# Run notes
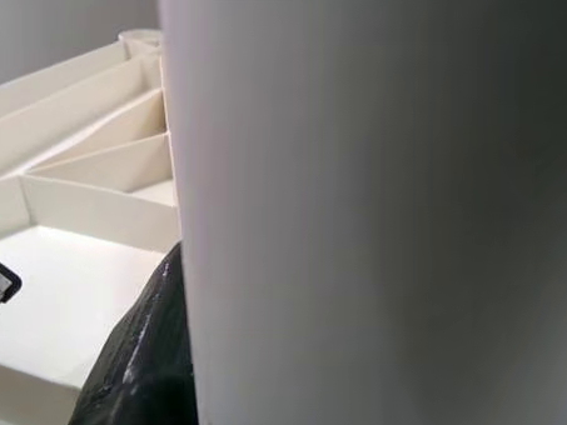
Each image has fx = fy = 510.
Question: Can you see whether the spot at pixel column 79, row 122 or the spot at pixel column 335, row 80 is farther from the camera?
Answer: spot at pixel column 79, row 122

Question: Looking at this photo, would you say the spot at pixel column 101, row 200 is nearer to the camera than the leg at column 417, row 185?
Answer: No

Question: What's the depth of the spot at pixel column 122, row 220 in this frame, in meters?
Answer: 0.307

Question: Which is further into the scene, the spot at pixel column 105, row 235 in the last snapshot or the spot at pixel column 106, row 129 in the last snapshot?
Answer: spot at pixel column 106, row 129 in the last snapshot

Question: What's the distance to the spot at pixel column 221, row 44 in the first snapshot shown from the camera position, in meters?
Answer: 0.054

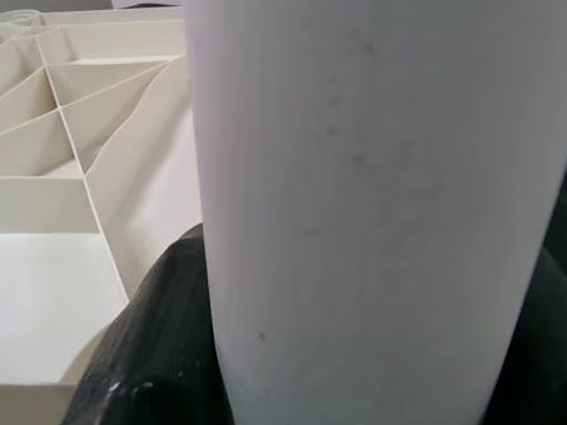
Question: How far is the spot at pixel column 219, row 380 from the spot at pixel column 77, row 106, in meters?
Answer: 0.323

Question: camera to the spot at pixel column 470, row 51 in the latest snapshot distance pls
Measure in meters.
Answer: 0.044

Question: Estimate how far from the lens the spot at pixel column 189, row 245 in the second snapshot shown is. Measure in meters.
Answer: 0.072

